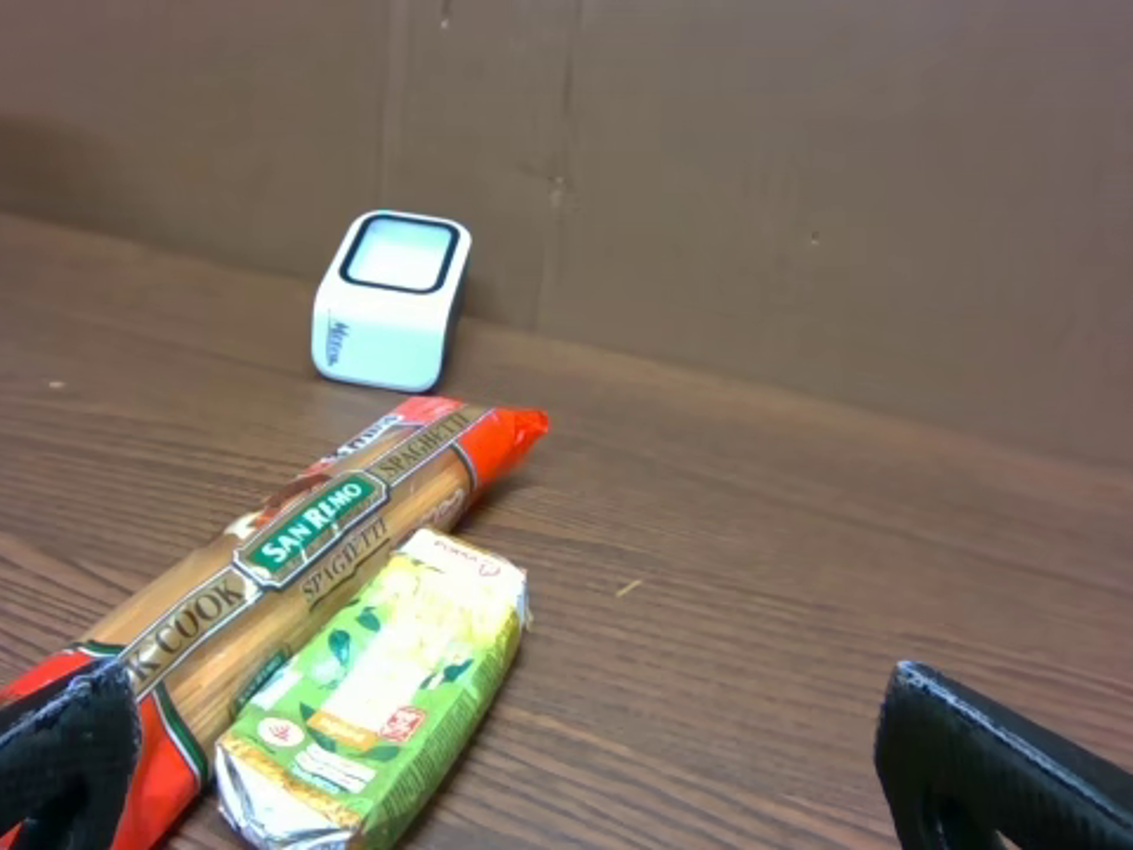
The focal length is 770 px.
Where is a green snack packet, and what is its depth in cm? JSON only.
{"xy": [338, 747], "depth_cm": 24.3}
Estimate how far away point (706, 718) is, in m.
0.308
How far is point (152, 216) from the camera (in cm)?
71.7
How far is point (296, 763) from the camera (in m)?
0.234
